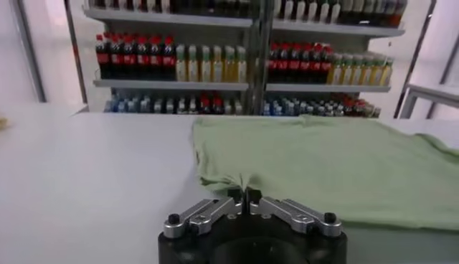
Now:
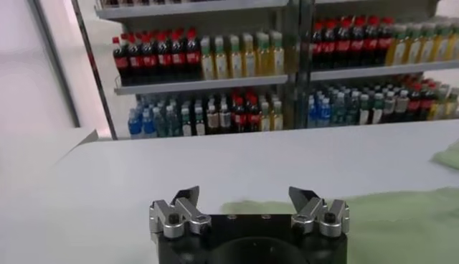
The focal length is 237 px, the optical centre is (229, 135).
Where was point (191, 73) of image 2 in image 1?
[165, 74]
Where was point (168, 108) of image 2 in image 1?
[142, 103]
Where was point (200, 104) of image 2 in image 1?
[171, 102]
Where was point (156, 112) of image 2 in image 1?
[131, 106]
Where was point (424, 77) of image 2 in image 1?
[358, 98]
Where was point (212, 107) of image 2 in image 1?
[182, 106]
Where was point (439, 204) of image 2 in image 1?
[304, 152]
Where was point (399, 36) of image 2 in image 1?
[336, 62]
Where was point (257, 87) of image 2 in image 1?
[223, 93]
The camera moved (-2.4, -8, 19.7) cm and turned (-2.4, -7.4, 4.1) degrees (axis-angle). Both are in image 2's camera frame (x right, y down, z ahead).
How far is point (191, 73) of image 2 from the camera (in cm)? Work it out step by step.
Same point in image 1: (165, 74)
Lens distortion: small
Corrected for the turn = (165, 74) rotated by (2.4, 7.4, -4.1) degrees = (192, 69)
Disparity in y = 69 - 73 = -4 px, too small to triangulate
Depth ≈ 122.7 cm
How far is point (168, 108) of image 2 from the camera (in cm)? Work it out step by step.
Same point in image 1: (142, 103)
Lens distortion: small
Corrected for the turn = (142, 103) rotated by (2.4, 7.4, -4.1) degrees = (173, 99)
Disparity in y = 99 - 108 = -9 px, too small to triangulate
Depth ≈ 128.0 cm
